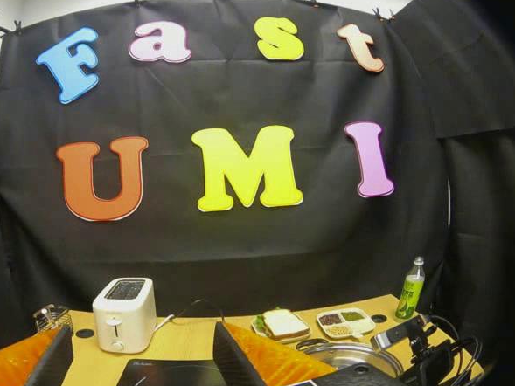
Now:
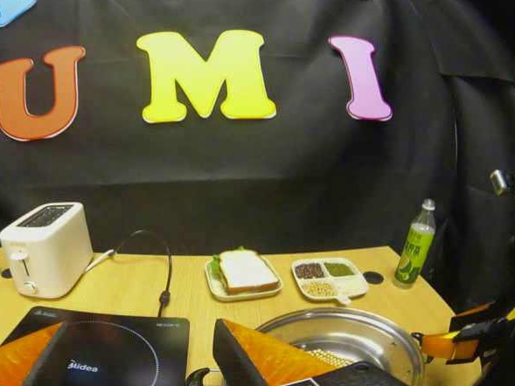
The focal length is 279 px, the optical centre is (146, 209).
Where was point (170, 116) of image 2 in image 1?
[220, 206]
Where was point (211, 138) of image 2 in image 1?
[251, 223]
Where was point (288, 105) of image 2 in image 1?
[312, 192]
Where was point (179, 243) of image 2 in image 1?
[230, 307]
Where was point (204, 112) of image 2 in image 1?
[246, 202]
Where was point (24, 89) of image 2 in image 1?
[91, 173]
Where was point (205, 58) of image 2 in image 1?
[248, 153]
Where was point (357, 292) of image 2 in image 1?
[367, 330]
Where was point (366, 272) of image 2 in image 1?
[373, 315]
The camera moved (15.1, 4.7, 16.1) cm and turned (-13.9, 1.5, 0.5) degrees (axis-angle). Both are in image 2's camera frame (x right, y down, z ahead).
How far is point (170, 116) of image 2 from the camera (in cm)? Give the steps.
Match in image 1: (220, 206)
Lens distortion: too large to triangulate
Depth ≈ 68.2 cm
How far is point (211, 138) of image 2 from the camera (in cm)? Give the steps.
Match in image 1: (251, 223)
Lens distortion: too large to triangulate
Depth ≈ 68.1 cm
